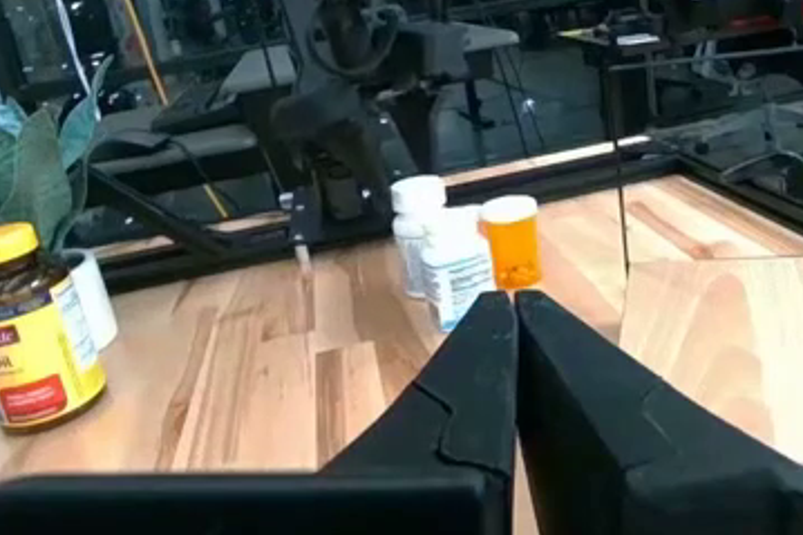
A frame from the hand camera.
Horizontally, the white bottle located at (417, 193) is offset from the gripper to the left.
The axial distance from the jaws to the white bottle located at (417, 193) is 42.1 centimetres.
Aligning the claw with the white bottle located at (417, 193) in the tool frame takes 3.8 centimetres to the left and 13.6 centimetres down.
